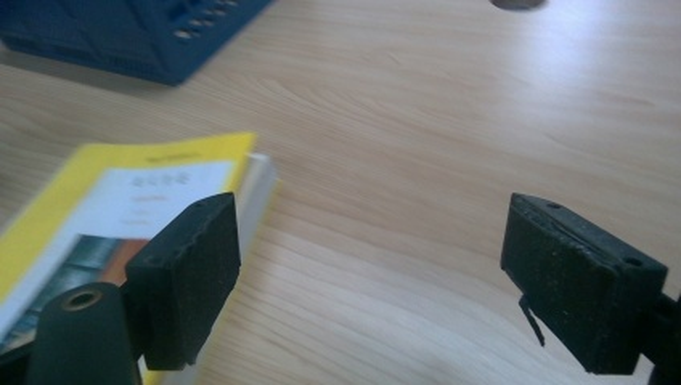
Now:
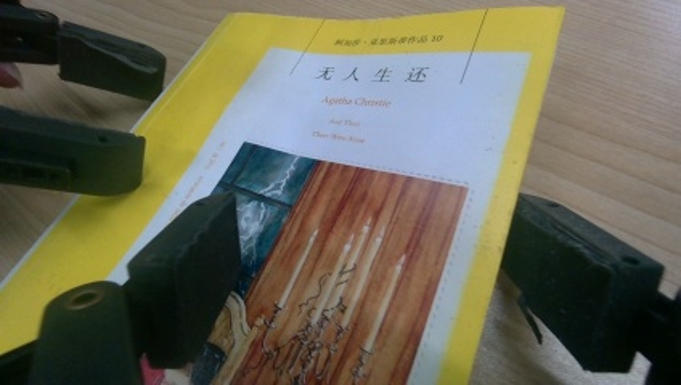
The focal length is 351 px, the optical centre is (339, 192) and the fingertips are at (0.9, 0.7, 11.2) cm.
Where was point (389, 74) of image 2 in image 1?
[169, 179]
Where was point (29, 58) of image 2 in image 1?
out of view
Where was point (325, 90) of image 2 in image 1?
[134, 192]
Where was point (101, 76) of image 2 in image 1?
out of view
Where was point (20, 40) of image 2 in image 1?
out of view
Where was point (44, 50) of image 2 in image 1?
out of view
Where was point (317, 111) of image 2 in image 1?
[126, 206]
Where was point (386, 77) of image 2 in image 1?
[168, 181]
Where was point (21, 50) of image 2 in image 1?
out of view
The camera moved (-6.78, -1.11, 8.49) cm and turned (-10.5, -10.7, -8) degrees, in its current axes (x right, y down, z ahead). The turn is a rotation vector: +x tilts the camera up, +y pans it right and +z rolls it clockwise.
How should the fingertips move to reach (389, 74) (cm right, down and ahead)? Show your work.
In image 1: (169, 179)
Lens distortion: small
Without the rotation = (169, 179) rotated by (10.5, 10.7, 8) degrees = (248, 98)
Parallax in x = 248 - 389 = -141 px
Pixels from centre = 248 - 339 = -91 px
Depth = (focal length * move right - pixels from centre * move ahead) / parallax = (351 * (-6.78) - (-91) * 8.49) / (-141) = (-2379.78 - (-772.59)) / (-141) = -1607.19 / (-141) = 11.4 cm
Right of the camera = (x - centre x) * depth / focal length = (389 - 339) * 11.4 / 351 = 1.6 cm
Down from the camera = (y - centre y) * depth / focal length = (74 - 192) * 11.4 / 351 = -3.8 cm
From the fingertips = (right, down, depth) - fingertips = (1.6, -3.8, 11.4) - (0.9, 0.7, 11.2) = (0.7, -4.5, 0.2) cm
Would closing now pinch that exact spot? no
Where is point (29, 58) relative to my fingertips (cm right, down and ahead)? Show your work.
In image 1: out of view, so can't triangulate
Depth ~ 15.0 cm
Right of the camera ~ -13.4 cm
Down from the camera ~ -5.8 cm
From the fingertips = (right, down, depth) - fingertips = (-13.4, -5.8, 15.0) - (0.9, 0.7, 11.2) = (-14.3, -6.5, 3.8) cm
Would closing now pinch that exact spot? no
